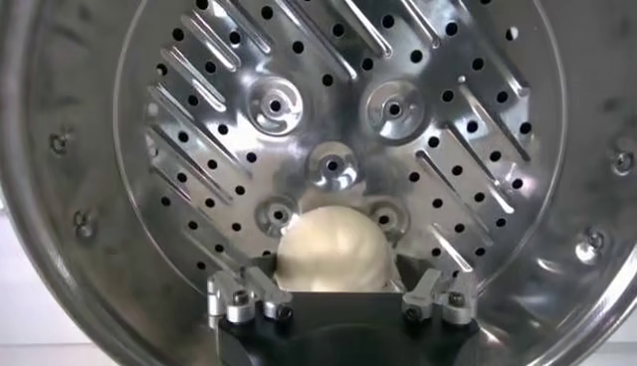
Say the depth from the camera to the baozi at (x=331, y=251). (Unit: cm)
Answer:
21.8 centimetres.
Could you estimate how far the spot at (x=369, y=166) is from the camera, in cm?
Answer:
20.9 centimetres.
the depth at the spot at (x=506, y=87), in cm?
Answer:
18.9 centimetres.
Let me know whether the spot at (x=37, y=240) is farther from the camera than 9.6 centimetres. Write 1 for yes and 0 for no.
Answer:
1
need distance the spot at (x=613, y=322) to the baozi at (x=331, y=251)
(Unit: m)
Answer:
0.150 metres.
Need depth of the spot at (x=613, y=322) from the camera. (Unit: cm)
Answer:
15.8 centimetres.
